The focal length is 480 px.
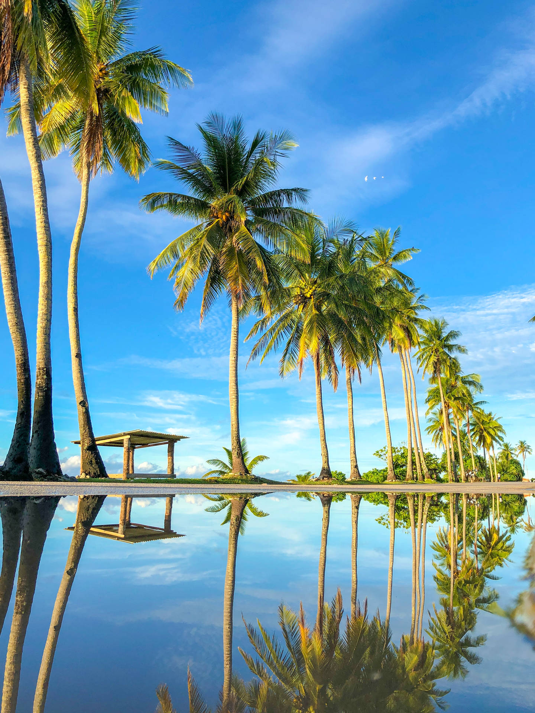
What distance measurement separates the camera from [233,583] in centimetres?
299

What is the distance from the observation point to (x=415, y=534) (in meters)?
5.79

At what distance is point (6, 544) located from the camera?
363 centimetres

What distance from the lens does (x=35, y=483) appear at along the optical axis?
11391mm

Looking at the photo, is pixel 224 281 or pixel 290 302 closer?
pixel 224 281

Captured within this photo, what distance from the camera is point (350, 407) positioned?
85.5 feet

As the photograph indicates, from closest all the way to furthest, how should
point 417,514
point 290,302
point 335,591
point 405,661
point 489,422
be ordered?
point 405,661 → point 335,591 → point 417,514 → point 290,302 → point 489,422

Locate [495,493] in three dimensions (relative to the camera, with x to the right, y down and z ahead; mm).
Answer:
(10836, 6509, 22719)

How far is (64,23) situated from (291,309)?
1501 cm

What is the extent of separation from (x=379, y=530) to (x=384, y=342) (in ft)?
89.9

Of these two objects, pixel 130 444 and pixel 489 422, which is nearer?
pixel 130 444

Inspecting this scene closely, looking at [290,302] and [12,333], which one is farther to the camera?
[290,302]

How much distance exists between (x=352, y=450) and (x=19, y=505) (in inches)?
825

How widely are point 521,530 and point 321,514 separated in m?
3.34

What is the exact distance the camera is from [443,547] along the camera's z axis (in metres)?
4.81

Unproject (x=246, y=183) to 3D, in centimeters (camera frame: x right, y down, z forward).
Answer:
(-84, -705, 1944)

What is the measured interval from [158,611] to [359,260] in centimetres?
2623

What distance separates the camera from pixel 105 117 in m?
17.8

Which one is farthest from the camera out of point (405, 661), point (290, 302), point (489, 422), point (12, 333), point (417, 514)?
point (489, 422)

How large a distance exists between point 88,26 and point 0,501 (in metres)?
16.2

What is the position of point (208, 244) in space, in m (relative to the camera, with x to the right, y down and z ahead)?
(-2.21, -4.20, 17.84)

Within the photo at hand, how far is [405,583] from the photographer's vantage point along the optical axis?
9.96 ft

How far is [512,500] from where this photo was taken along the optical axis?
63.2 ft
